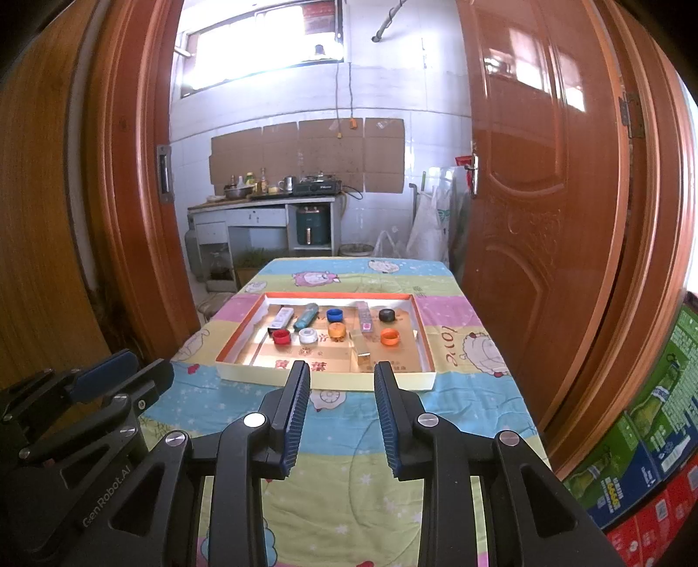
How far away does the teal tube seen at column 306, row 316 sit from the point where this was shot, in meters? The teal tube seen at column 306, row 316 sits about 0.48 meters away.
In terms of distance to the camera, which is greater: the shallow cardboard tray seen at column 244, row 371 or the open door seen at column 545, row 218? The open door is deeper.
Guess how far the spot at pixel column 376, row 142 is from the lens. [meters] About 1.96 meters.
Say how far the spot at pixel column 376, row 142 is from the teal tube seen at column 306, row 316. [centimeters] 201 centimeters or so.
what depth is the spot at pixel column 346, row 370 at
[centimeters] It's roughly 37 centimeters from the lens.
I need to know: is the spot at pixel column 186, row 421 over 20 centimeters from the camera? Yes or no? yes
